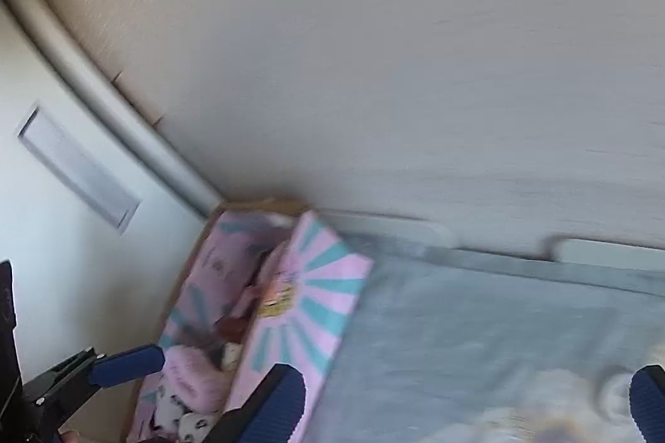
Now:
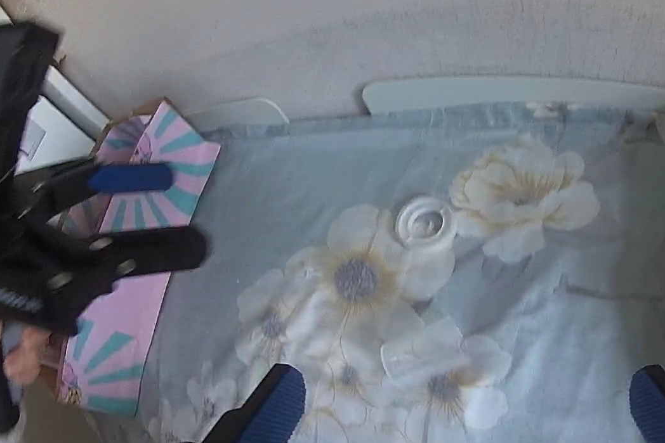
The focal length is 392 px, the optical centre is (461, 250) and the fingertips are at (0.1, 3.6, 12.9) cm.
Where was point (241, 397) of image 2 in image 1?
out of view
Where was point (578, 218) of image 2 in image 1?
out of view
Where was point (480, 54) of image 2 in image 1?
out of view
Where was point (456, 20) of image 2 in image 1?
[662, 204]
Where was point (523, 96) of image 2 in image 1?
out of view
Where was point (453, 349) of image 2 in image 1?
out of view
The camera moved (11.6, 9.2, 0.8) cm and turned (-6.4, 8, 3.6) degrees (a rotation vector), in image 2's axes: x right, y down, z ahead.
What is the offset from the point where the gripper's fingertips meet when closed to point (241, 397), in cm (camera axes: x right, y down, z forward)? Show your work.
In image 1: out of view, so can't triangulate
Depth by eye ~ 25.7 cm
Right of the camera ~ -17.3 cm
Down from the camera ~ 11.6 cm
Offset = (right, down, depth) - fingertips = (-17.3, 11.6, 25.7) - (0.1, 3.6, 12.9) = (-17.4, 8.0, 12.8) cm
If I closed now, would that point be between the fingertips? no
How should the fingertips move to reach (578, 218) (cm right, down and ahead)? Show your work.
In image 1: out of view, so can't triangulate
Depth by eye ~ 24.8 cm
Right of the camera ~ 7.7 cm
Down from the camera ~ -2.1 cm
Offset = (right, down, depth) - fingertips = (7.7, -2.1, 24.8) - (0.1, 3.6, 12.9) = (7.6, -5.7, 11.9) cm
If I closed now, would that point be between the fingertips? no
